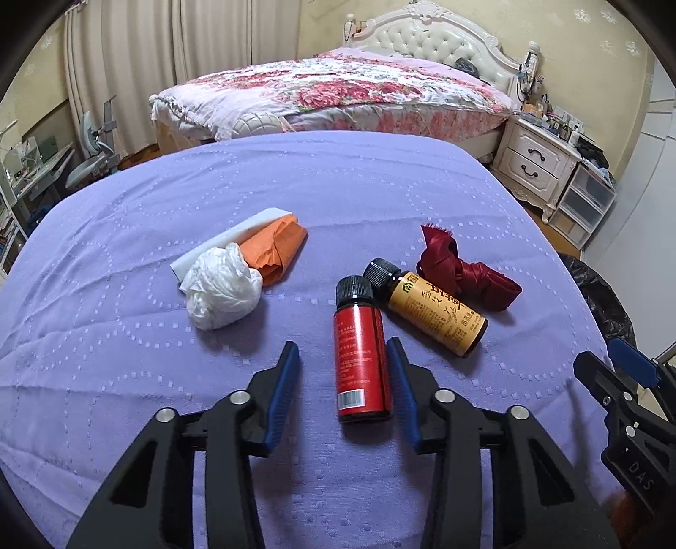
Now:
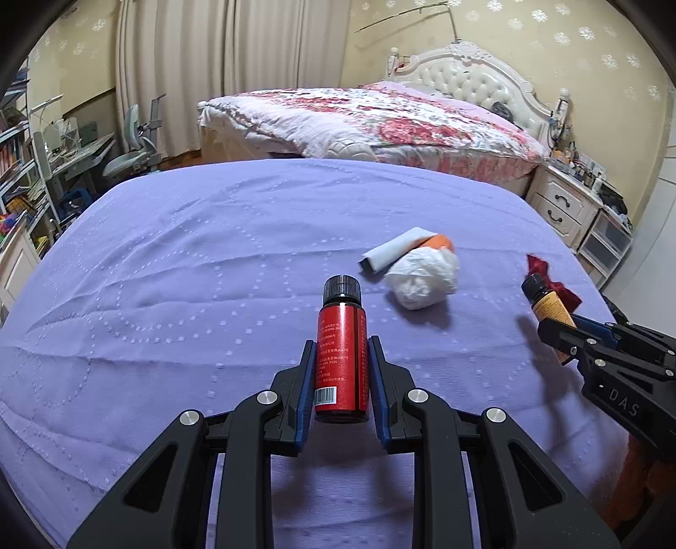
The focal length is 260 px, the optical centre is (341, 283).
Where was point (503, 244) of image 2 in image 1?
[402, 210]
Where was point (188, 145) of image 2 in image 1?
[147, 140]
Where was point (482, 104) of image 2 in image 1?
[444, 61]
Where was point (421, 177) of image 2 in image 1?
[316, 140]
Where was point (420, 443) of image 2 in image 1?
on the gripper
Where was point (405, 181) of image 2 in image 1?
[291, 149]
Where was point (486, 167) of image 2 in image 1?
[442, 123]
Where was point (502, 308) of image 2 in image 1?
hidden
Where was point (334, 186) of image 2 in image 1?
[204, 175]
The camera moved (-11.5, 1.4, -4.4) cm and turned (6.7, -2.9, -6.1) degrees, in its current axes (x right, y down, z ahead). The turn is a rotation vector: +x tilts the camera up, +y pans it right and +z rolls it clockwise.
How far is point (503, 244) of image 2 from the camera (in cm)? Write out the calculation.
Same point in image 1: (402, 210)
Lens distortion: too large to triangulate
Depth by eye: about 24.6 cm
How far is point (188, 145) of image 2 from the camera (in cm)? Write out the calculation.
Same point in image 1: (147, 140)
Lens distortion: too large to triangulate
Depth by eye: about 200.9 cm
